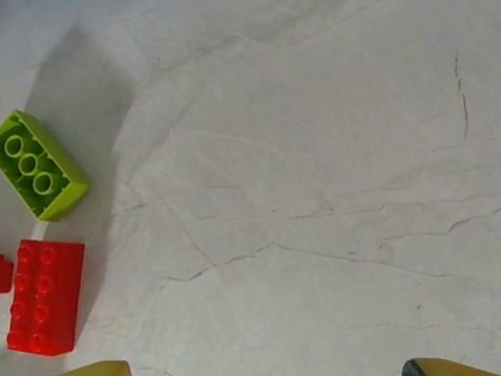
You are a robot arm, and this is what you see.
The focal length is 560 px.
A vertical line starts at the photo's centre and slides sideways. To cross the red lego at [48, 267] before reaching a side edge, which way should it slide, right or left?
Left.
Is a left pan the correct fix for the red lego at [48, 267] being off-centre?
Yes.
